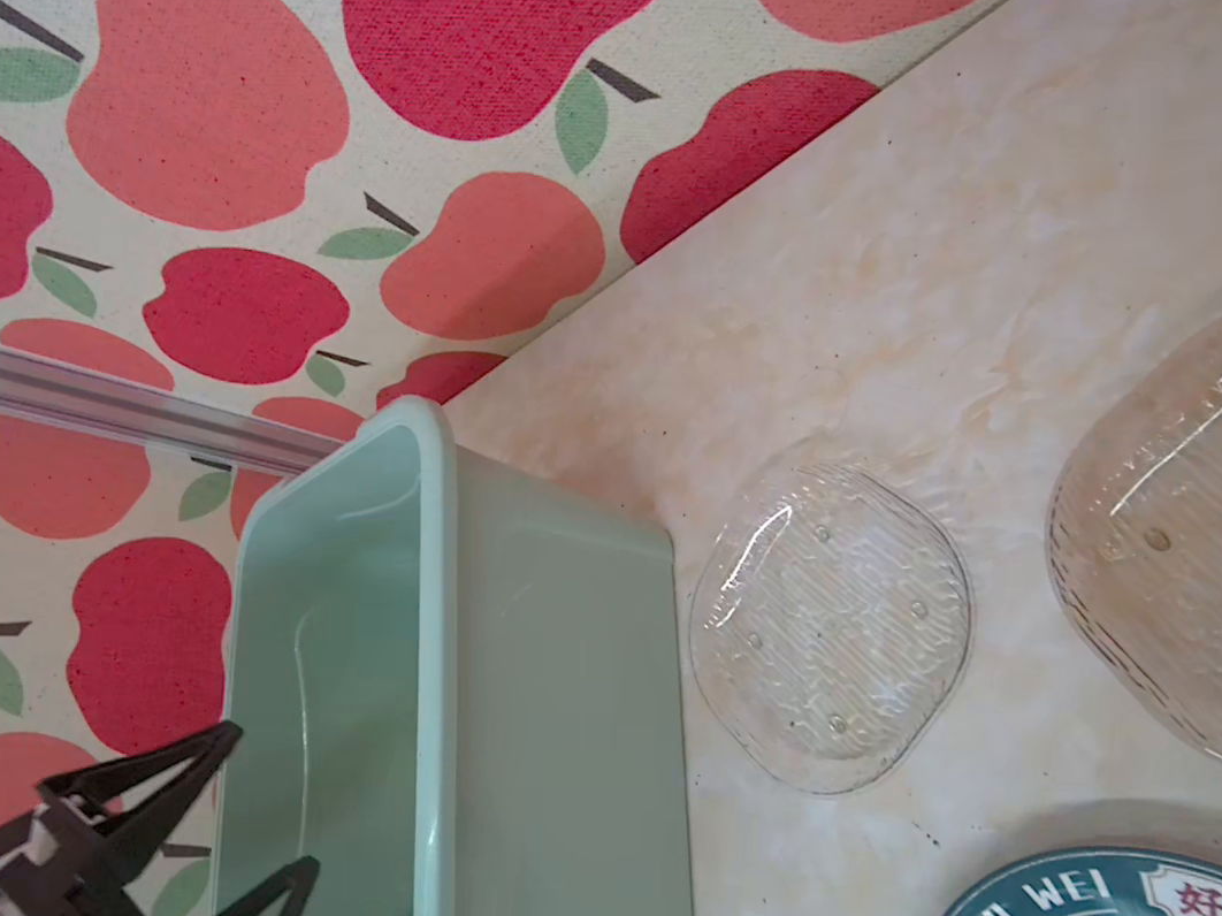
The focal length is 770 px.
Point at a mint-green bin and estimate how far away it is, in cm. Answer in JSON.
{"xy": [455, 668], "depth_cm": 33.1}
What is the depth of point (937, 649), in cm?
35.4
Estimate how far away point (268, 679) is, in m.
0.52
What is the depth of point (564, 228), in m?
0.53
